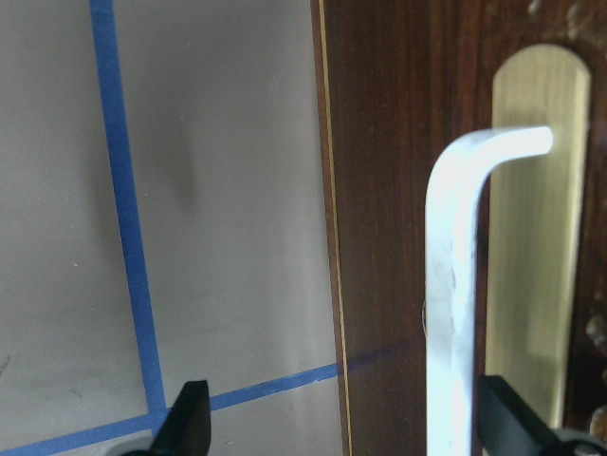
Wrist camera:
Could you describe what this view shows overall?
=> A pale, bent handle with a long rounded backplate is mounted on a dark brown wood-grain panel, seen from close up. Beside the panel is a plain grey surface marked with blue lines. Dark gripper tips show along the bottom edge, one of them close to the handle.
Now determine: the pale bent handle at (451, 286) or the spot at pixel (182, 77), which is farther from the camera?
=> spot at pixel (182, 77)
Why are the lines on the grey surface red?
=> They aren't red; the lines on the grey surface are blue.
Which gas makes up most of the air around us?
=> Nitrogen.
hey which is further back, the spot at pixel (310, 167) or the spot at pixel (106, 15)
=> spot at pixel (310, 167)
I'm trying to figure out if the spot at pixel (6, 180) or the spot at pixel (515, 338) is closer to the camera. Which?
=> spot at pixel (515, 338)
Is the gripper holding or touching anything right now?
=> Its tips are on either side of the pale handle, and the right one looks very close to it or touching, but it doesn't appear to be gripped firmly.
